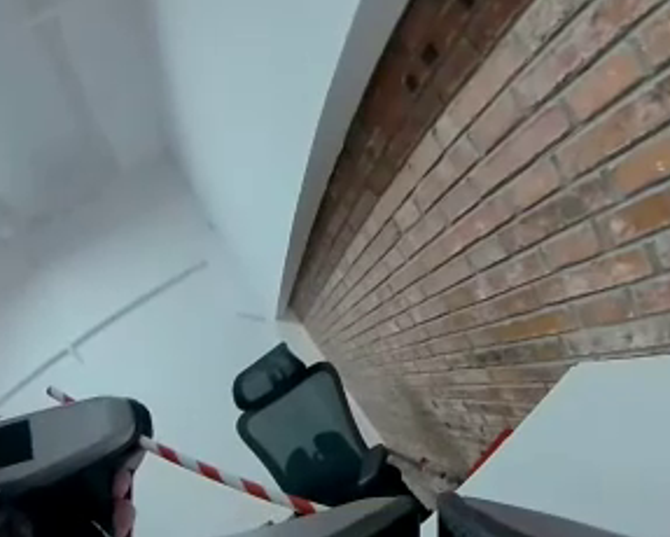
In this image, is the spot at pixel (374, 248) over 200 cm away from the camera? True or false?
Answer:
False.
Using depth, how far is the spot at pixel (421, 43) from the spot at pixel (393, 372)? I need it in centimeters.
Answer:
133.2 cm.
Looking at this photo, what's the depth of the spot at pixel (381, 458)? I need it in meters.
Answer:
1.018 m.
